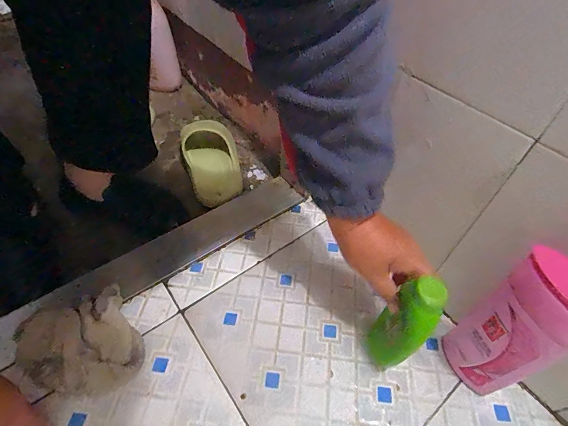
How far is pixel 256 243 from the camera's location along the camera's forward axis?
0.540 meters

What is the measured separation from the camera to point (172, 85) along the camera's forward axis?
88.9cm

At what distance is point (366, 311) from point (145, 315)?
31.3 centimetres

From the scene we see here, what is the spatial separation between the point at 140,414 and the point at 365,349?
28.7 centimetres

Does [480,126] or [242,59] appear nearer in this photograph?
[480,126]

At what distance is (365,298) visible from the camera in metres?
0.480

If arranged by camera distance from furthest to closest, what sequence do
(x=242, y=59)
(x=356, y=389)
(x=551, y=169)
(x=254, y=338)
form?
(x=242, y=59)
(x=254, y=338)
(x=356, y=389)
(x=551, y=169)

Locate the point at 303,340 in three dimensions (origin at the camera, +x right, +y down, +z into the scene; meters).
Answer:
(0.028, 0.174, 0.441)

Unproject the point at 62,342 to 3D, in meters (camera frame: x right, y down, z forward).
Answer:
(-0.257, 0.151, 0.384)

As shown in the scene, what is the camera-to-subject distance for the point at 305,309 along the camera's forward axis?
1.537 feet

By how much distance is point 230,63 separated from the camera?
0.695 meters

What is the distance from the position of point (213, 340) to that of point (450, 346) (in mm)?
311

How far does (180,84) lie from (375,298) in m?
0.780

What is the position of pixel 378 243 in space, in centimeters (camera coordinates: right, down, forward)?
(10.1, 3.2, 34.0)

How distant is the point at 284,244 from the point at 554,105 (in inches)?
15.29

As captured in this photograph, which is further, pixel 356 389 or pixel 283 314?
pixel 283 314

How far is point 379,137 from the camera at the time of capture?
0.279 metres

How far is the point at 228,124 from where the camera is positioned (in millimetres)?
781

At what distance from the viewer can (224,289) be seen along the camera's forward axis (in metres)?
0.485

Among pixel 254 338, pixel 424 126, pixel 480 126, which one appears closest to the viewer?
pixel 480 126

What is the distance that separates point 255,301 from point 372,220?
0.751 feet

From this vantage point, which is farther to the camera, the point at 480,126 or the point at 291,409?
the point at 291,409

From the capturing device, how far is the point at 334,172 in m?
0.300
